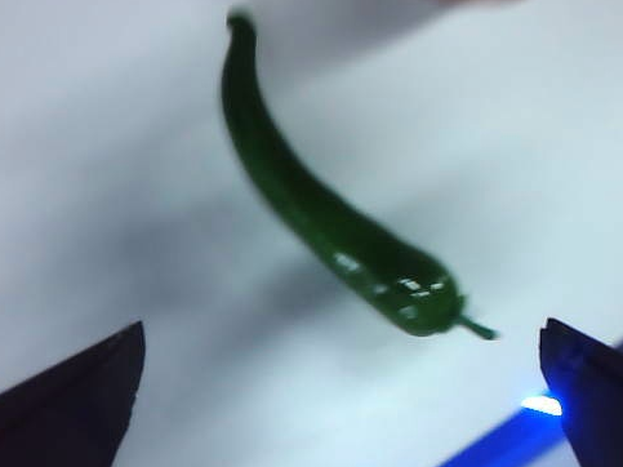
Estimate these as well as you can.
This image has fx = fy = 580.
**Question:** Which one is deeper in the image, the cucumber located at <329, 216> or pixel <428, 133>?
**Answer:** pixel <428, 133>

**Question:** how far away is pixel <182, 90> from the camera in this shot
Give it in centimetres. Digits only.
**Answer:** 26.3

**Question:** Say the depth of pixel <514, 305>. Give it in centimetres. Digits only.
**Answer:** 26.6

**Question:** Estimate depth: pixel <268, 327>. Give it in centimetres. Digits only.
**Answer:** 25.6

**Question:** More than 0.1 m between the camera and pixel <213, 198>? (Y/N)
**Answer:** Y.

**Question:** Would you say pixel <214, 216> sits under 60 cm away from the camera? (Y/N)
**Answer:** Y.

